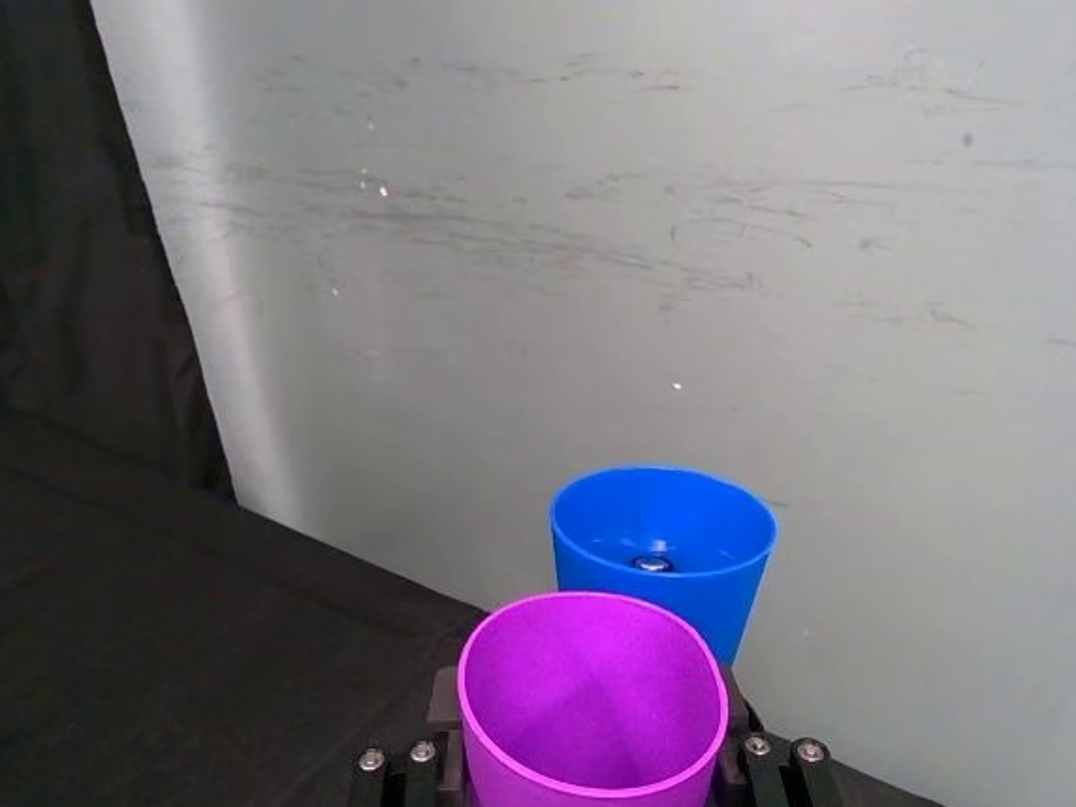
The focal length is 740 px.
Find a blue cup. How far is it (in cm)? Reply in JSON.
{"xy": [674, 537], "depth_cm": 23.6}
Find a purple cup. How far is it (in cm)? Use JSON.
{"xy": [591, 691], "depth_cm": 15.4}
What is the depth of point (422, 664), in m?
0.40
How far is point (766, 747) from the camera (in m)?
0.14
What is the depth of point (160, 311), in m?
0.84
